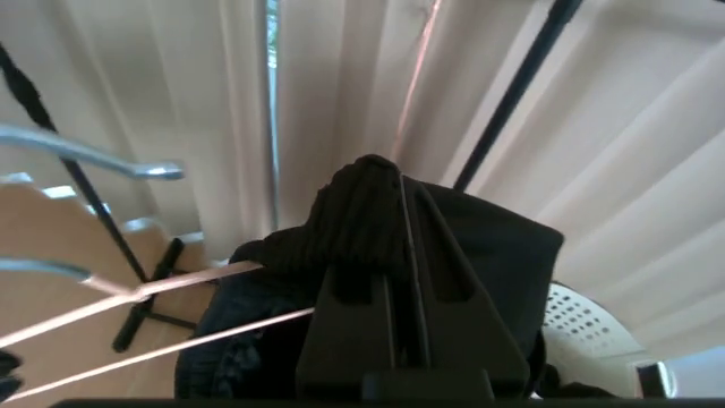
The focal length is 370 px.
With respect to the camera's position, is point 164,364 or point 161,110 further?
point 164,364

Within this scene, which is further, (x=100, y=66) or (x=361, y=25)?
(x=100, y=66)

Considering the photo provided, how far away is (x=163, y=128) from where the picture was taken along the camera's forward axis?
90.2 cm

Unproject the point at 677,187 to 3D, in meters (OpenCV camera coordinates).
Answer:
(0.585, -0.038, 0.649)

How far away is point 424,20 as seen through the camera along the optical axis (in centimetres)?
54.7

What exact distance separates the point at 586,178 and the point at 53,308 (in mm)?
1549

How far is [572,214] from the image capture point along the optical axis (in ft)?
2.623

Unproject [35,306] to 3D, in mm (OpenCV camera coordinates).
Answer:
(-1040, 318, 1157)

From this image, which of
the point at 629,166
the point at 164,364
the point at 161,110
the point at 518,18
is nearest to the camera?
the point at 518,18

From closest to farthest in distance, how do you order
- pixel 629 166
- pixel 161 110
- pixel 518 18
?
pixel 518 18 → pixel 629 166 → pixel 161 110

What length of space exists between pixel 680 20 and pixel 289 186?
2.615 feet

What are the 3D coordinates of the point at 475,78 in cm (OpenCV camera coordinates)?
(19.2, -21.2, 59.0)

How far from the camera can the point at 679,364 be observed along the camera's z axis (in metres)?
1.206

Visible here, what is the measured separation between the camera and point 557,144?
0.666 metres

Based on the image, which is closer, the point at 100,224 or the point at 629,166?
the point at 629,166

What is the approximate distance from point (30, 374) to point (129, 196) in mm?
585

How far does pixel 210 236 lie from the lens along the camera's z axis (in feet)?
3.989

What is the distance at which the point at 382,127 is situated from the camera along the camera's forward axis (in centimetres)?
74.1

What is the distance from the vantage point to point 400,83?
2.121 ft

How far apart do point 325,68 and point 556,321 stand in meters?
1.116

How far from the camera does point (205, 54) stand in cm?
70.8

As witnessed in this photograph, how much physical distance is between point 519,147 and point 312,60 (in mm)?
440

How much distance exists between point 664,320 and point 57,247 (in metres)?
2.009
